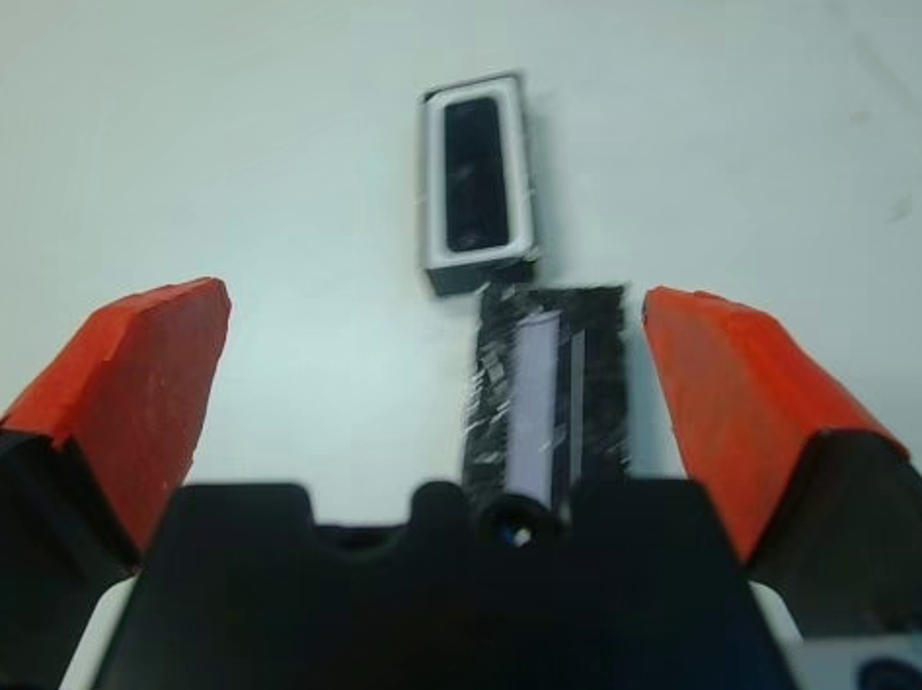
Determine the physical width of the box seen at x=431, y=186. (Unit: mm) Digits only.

46

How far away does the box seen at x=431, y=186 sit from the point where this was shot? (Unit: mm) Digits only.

249

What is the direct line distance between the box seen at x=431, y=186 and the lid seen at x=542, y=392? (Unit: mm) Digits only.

104

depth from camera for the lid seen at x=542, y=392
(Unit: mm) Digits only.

203

